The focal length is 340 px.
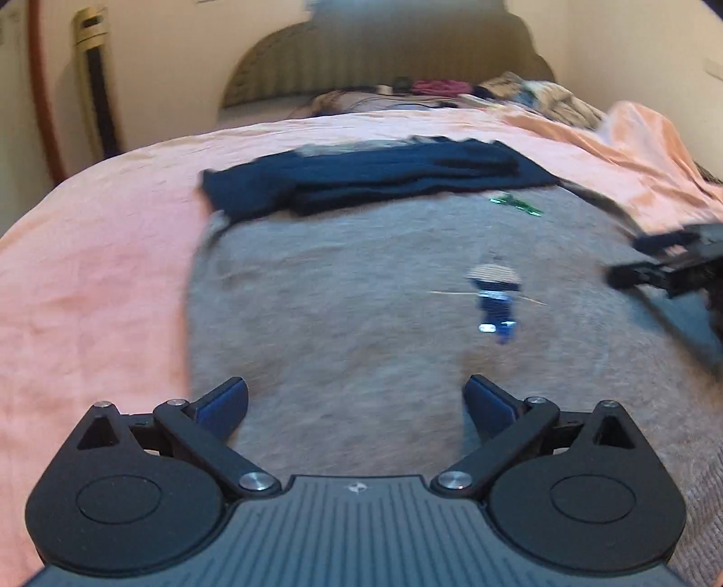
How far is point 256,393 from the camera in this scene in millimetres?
137

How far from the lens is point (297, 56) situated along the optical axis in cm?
106.6

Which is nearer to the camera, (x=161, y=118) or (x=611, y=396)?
(x=611, y=396)

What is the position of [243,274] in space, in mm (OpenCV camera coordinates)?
(-69, -16, 198)

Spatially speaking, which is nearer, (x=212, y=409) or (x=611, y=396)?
(x=212, y=409)

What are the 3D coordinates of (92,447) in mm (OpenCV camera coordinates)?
(-72, 40, 65)

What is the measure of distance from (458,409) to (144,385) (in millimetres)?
145

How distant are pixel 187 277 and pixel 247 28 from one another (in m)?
1.294

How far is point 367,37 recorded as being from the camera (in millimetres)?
1109

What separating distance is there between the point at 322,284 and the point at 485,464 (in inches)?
5.65

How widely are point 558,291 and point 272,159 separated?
1.110ft

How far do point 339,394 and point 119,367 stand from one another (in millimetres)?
118

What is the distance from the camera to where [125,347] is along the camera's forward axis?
0.513 ft

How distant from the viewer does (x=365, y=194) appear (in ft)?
0.899

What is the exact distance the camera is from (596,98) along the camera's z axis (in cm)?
152.2

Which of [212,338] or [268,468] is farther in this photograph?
[212,338]

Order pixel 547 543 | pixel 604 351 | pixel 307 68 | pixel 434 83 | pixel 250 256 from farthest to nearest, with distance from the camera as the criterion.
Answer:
pixel 434 83
pixel 307 68
pixel 250 256
pixel 604 351
pixel 547 543

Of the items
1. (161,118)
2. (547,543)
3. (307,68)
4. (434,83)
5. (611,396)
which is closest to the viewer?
(547,543)

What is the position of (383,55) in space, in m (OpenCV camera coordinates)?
(0.118, -1.068, 1.189)

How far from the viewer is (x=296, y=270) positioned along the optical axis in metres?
0.202

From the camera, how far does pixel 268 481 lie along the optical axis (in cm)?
6.0

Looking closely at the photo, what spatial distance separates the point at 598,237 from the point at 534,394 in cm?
20.5

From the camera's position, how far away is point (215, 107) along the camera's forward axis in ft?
3.540
